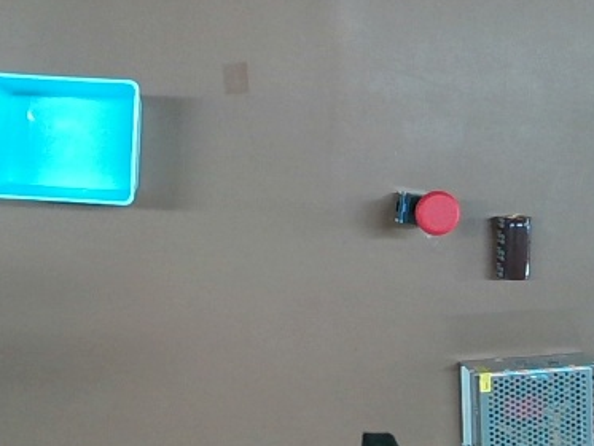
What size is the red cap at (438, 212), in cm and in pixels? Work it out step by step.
Real span ≈ 3.9 cm
Edges: (414, 212), (459, 212)
Apparent span = 459 - 414 = 45 px
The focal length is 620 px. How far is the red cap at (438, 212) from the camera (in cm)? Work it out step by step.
Depth = focal length * real span / apparent span = 620 * 3.9 / 45 = 53.7 cm
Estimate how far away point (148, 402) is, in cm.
62.5
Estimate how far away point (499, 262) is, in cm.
60.5
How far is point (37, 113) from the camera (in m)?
0.601
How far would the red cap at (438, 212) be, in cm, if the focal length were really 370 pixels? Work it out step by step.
Depth = focal length * real span / apparent span = 370 * 3.9 / 45 = 32.1 cm
